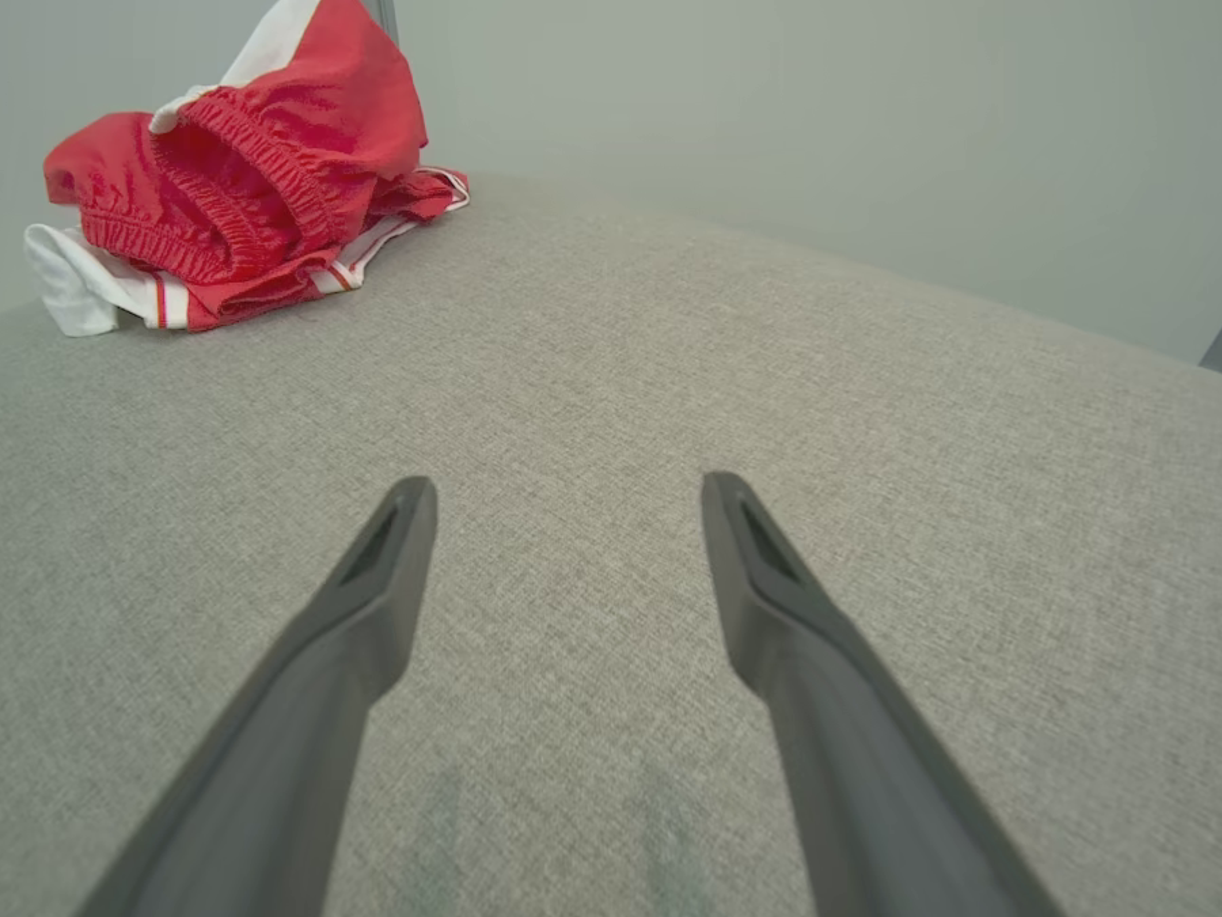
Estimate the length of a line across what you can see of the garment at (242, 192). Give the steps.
Actual size: about 22.6 cm
Edges: (56, 314), (411, 82)
Size in pixels = sqrt((411 - 56)^2 + (314 - 82)^2) = 424 px
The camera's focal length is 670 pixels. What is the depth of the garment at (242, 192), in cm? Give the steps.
Depth = focal length * actual size / size in pixels = 670 * 22.6 / 424 = 35.7 cm
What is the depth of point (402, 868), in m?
0.145
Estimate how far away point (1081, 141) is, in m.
0.491
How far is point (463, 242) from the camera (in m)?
0.392
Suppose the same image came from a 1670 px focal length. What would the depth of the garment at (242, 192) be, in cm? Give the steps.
Depth = focal length * actual size / size in pixels = 1670 * 22.6 / 424 = 89.0 cm
